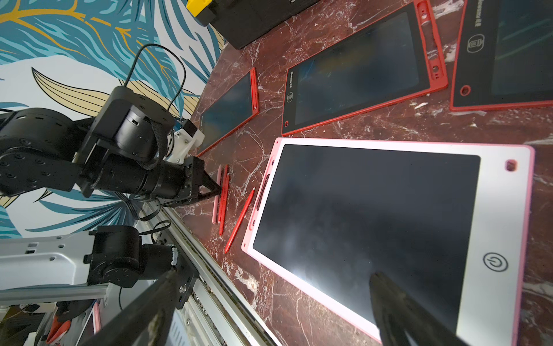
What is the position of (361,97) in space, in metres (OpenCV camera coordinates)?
(0.126, -0.094, 0.271)

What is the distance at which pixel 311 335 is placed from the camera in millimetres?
219

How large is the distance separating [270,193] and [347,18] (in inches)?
12.33

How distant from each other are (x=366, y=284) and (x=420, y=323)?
15.6cm

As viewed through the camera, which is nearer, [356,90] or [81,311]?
[356,90]

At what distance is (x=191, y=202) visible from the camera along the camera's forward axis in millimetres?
333

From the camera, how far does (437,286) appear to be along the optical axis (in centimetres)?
16.7

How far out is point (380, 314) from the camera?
0.284 ft

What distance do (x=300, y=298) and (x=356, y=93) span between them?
0.266 meters

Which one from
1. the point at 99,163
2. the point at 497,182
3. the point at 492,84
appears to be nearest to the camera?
the point at 497,182

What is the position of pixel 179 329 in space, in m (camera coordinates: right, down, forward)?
(-0.163, 0.265, 0.346)

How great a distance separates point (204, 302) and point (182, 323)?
0.062 meters

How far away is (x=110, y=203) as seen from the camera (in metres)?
0.588

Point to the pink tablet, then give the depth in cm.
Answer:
[374, 227], 21.0 cm

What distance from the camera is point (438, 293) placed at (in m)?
0.165

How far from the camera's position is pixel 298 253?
255 millimetres

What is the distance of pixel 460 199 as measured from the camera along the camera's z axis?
0.575 feet
